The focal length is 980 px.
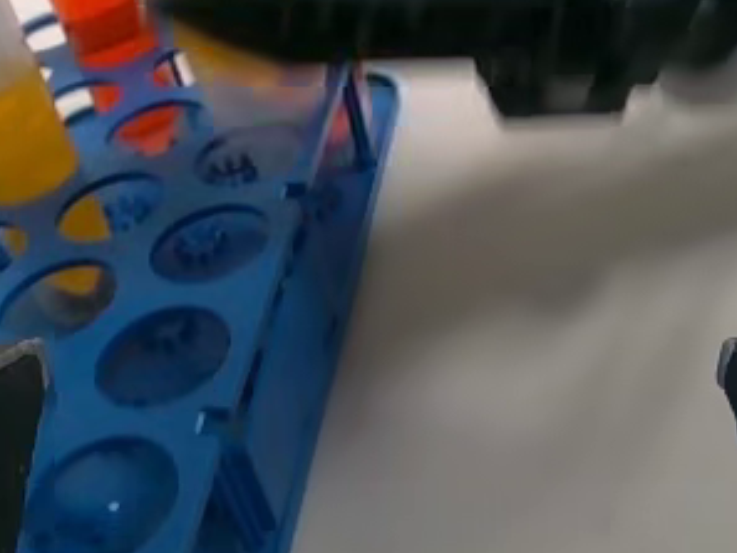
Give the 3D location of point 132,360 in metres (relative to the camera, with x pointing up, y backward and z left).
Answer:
(-0.017, -0.199, 0.048)

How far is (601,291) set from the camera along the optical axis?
243 millimetres

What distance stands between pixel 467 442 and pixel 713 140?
12.3 centimetres

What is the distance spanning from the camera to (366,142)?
0.987 ft

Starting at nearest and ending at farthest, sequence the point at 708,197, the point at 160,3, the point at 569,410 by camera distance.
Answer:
the point at 160,3, the point at 569,410, the point at 708,197

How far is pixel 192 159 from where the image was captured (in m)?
0.247

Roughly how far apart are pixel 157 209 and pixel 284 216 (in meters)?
0.035

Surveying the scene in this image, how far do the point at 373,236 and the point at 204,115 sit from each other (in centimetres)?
5.8

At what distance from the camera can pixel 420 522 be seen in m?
0.202

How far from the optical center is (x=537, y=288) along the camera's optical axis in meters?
0.248

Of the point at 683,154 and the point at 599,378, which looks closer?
the point at 599,378

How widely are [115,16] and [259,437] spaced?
0.533 ft

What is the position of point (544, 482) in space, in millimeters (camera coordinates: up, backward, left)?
(-42, -203, -36)

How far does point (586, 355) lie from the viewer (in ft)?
0.747

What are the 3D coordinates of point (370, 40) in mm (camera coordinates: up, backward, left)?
(41, -174, 0)

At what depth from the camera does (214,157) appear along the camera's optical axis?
24.7 centimetres

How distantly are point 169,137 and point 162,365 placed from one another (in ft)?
0.284

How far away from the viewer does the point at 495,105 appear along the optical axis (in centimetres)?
19.6

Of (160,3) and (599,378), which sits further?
(599,378)

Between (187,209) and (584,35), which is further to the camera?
(187,209)

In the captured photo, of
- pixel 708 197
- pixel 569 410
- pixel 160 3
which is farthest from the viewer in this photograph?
pixel 708 197

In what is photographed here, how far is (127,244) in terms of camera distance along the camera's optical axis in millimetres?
223

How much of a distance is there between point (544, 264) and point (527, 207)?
25mm
